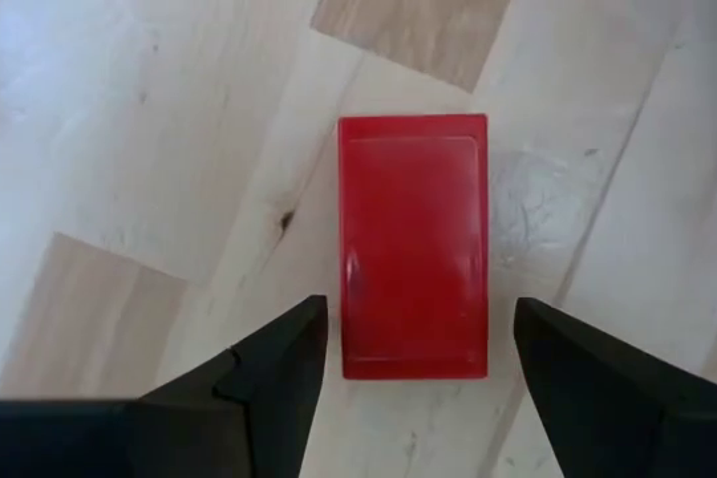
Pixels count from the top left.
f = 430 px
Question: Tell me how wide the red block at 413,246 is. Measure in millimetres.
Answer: 34 millimetres

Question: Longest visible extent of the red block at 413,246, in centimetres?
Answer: 6 centimetres

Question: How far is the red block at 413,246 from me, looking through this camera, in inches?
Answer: 4 inches

